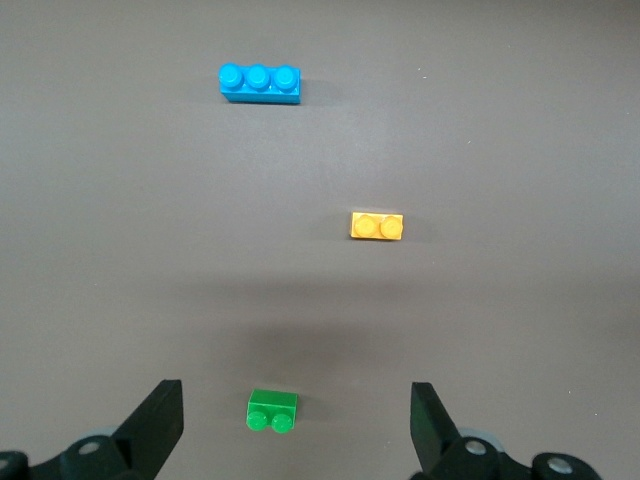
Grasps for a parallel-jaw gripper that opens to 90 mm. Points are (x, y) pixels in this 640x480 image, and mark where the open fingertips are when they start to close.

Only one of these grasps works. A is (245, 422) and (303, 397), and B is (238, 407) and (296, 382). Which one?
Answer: A

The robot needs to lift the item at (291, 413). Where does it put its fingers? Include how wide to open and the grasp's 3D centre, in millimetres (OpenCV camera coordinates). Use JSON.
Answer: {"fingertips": [[243, 411], [303, 405]], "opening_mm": 81, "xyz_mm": [-66, 219, 516]}

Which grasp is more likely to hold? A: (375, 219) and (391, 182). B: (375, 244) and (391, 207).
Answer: B

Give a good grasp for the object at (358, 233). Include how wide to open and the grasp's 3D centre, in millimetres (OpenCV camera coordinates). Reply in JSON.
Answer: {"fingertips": [[373, 244], [375, 205]], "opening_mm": 50, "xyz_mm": [66, -25, 499]}

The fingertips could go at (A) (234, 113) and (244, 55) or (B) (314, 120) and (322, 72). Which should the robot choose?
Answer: A

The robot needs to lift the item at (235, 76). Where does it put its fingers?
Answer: [[260, 117], [268, 54]]

